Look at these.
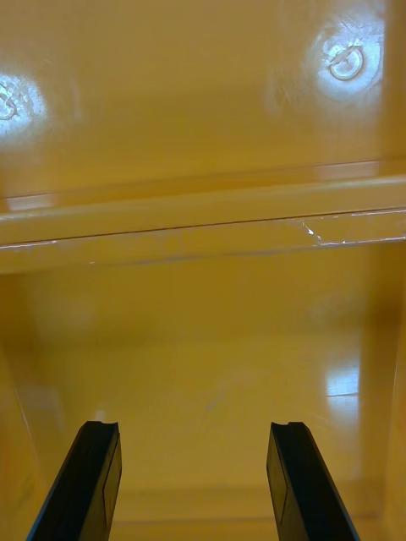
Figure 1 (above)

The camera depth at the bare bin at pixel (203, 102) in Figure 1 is 20.0 cm.
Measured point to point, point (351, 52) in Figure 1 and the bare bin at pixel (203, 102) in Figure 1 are 8.8 cm apart.
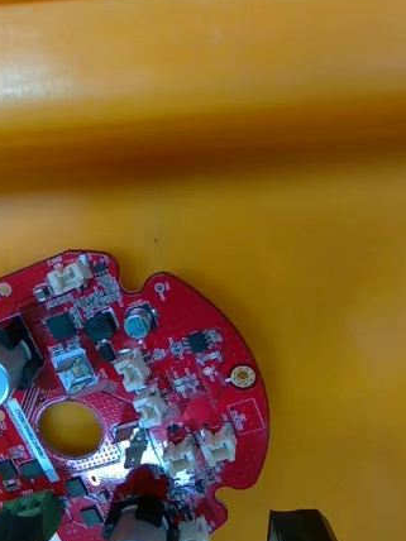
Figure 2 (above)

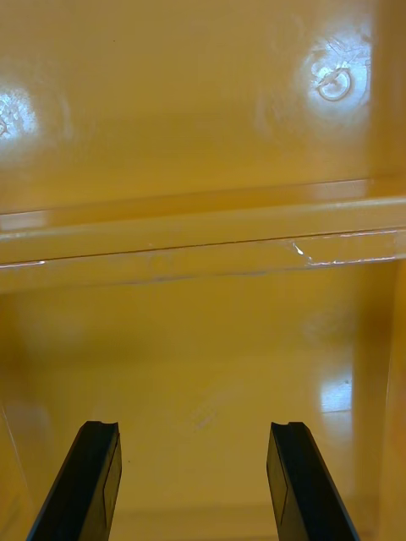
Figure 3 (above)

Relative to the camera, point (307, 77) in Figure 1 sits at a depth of 19.4 cm.
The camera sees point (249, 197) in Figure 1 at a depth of 15.3 cm.
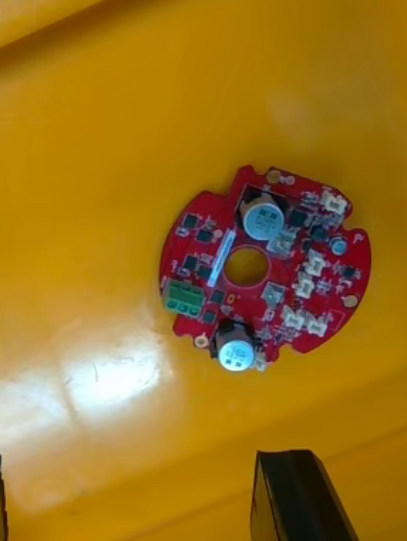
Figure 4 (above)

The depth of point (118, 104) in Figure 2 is 12.5 cm.
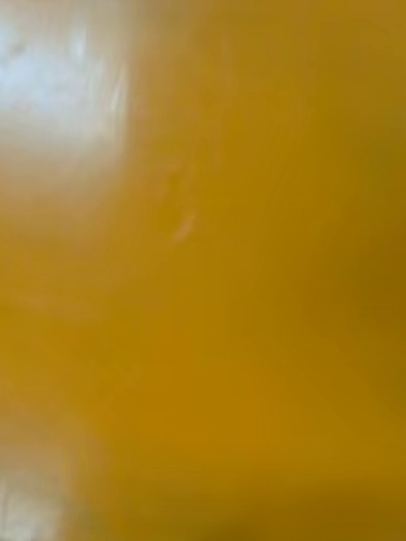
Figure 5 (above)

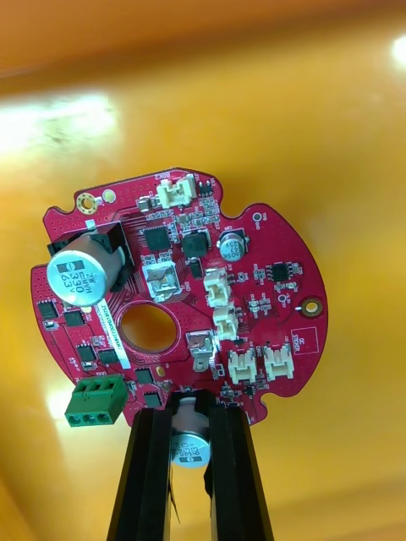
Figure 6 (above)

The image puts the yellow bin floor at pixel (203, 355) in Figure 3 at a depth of 24.6 cm.
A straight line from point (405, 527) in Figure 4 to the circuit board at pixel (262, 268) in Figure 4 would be 14.8 cm long.
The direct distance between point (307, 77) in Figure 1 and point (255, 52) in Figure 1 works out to 3.4 cm.
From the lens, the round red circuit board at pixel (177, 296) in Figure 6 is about 10.9 cm away.
